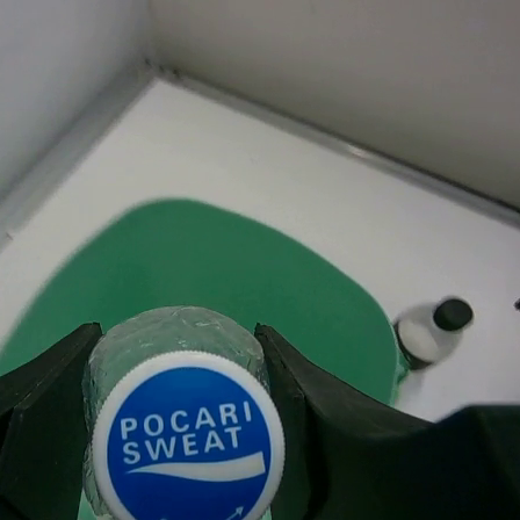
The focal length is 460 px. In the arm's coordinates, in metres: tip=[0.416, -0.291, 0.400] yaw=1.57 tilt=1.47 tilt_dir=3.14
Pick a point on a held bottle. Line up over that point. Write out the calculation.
Held bottle: at (188, 450)
Where the gripper would land: (192, 504)
Offset right in the picture ≈ 0.005 m
Offset up in the picture ≈ -0.049 m (as if seen from straight overhead; perspective puts the point's pixel above the landing spot)
Picture right, in the arm's axes = (cos(yaw), sin(yaw)) = (cos(1.57), sin(1.57)) = (0.001, 1.000)
Picture up, in the arm's axes = (-sin(yaw), cos(yaw)) = (-1.000, 0.001)
Move = offset right * picture right + offset up * picture up = 0.005 * (0.001, 1.000) + (-0.049) * (-1.000, 0.001) = (0.049, 0.005) m
Target = tip + move = (0.416, -0.291) + (0.049, 0.005) = (0.465, -0.286) m
Distance to move = sqrt(0.049^2 + 0.005^2) = 0.049 m
Lined up already (within 0.02 m)? 0.049 >= 0.02, so no
